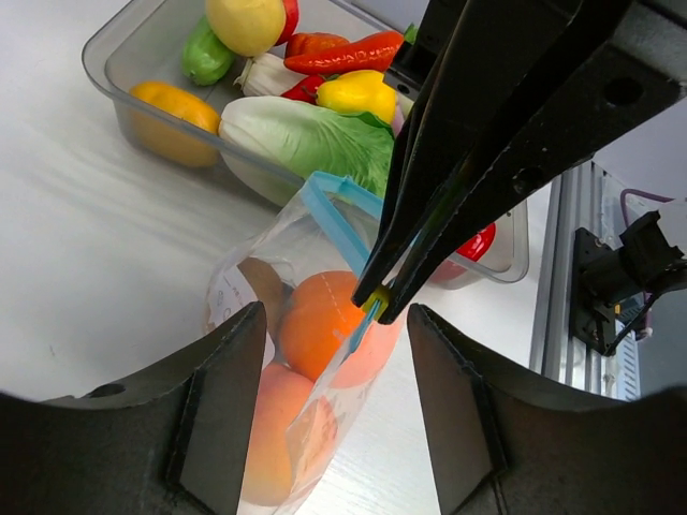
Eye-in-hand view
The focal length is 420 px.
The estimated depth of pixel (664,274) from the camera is 0.47 meters.
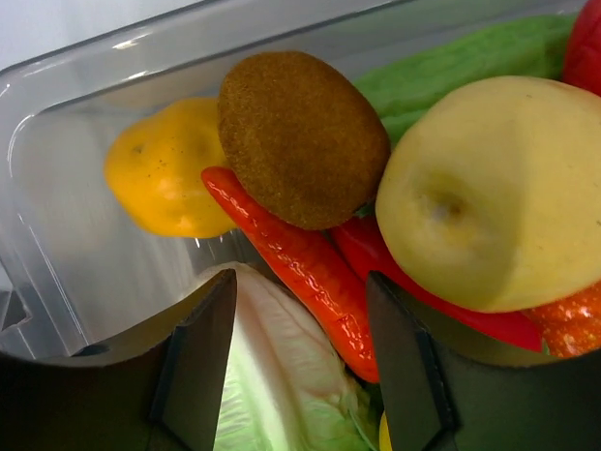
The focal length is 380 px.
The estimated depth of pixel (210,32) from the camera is 0.12 meters.
